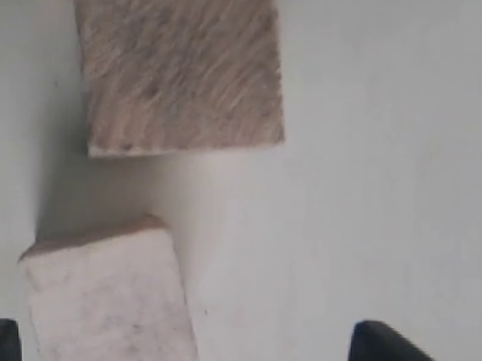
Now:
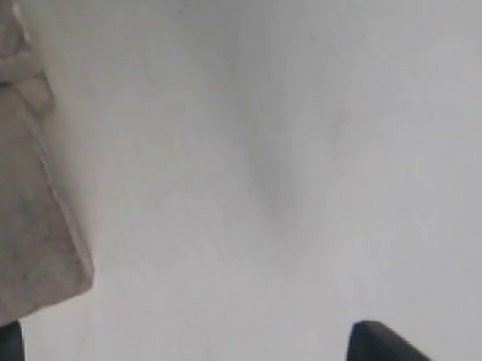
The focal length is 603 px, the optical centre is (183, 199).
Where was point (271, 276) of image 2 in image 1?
[355, 234]
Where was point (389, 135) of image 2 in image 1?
[468, 166]
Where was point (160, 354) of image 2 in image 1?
[263, 259]
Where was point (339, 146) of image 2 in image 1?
[432, 161]
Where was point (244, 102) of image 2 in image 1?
[379, 108]
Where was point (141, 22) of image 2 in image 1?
[330, 28]
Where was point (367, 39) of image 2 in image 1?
[478, 94]
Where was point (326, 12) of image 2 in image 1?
[457, 65]
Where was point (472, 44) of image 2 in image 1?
out of view
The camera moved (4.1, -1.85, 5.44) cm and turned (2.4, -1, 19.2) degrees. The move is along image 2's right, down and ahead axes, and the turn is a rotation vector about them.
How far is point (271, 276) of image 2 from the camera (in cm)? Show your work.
In image 1: (355, 234)
Lens distortion: small
Corrected for the turn = (355, 234) rotated by (-2.4, 1, -19.2) degrees = (373, 198)
Shift in x = 373 − 271 = 102 px
Pixels from centre = 373 − 183 = 190 px
Depth = (focal length × move right − pixels from centre × move ahead) ÷ shift = (603 × 4.1 − 190 × 5.44) ÷ 102 = (2472.3 − 1033.6) ÷ 102 = 1438.7 ÷ 102 = 14.1 cm
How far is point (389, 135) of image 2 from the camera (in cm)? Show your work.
In image 1: (468, 166)
Lens distortion: small
Corrected for the turn = (468, 166) rotated by (-2.4, 1, -19.2) degrees = (457, 97)
Shift in x = 457 − 389 = 68 px
Pixels from centre = 457 − 183 = 274 px
Depth = (focal length × move right − pixels from centre × move ahead) ÷ shift = (603 × 4.1 − 274 × 5.44) ÷ 68 = (2472.3 − 1490.56) ÷ 68 = 981.74 ÷ 68 = 14.4 cm
